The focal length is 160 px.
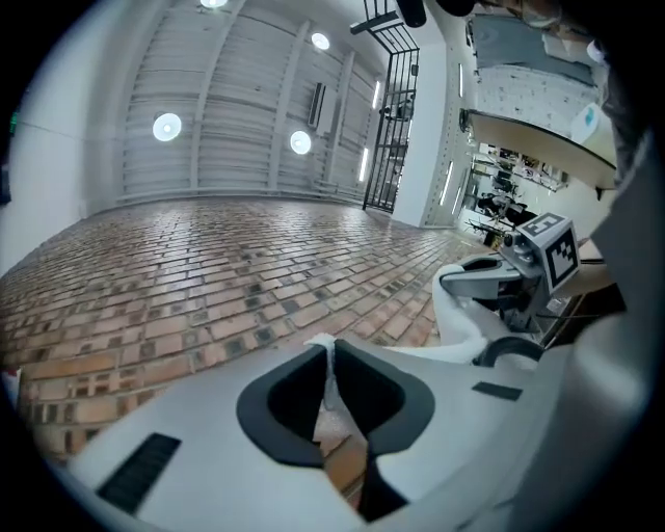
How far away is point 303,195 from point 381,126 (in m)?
2.81

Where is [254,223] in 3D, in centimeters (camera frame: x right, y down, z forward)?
(-60.2, -29.3, 113.1)

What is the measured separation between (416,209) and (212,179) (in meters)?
4.53

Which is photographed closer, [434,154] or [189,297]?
[189,297]

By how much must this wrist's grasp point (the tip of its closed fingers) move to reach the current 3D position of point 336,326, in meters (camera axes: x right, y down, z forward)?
(0.004, 0.120, 0.287)

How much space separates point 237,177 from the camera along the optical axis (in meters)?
3.21

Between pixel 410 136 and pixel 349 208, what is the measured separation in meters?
2.10

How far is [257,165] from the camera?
3421 millimetres

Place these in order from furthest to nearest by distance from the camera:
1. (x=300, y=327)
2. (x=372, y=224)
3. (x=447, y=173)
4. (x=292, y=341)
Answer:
(x=447, y=173)
(x=372, y=224)
(x=300, y=327)
(x=292, y=341)

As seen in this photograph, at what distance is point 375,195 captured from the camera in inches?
151.43

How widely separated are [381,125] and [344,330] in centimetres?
454.4

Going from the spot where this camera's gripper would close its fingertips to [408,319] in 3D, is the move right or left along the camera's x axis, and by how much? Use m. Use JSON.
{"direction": "right", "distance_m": 0.242}

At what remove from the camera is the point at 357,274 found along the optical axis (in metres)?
0.68

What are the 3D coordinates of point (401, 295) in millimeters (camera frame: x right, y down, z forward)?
(277, 135, 583)

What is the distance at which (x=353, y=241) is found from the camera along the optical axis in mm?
1128

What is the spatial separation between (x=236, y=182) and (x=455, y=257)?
14.702 feet

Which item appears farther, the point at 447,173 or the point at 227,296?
the point at 447,173

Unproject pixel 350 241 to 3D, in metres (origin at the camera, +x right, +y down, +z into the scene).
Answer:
(0.138, -0.144, 1.117)

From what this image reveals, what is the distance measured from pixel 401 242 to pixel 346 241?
2.084 feet

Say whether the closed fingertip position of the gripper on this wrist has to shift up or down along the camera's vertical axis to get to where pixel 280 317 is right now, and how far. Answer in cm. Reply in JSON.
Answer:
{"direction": "down", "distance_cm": 9.5}

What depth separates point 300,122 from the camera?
3537 mm

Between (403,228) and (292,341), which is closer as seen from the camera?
(292,341)

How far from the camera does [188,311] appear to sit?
323mm

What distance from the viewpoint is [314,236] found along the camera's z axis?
3.545 feet

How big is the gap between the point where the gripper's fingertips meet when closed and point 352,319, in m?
0.34

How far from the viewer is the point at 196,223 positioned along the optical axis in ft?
3.15

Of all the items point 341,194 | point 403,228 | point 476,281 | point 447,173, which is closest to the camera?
point 476,281
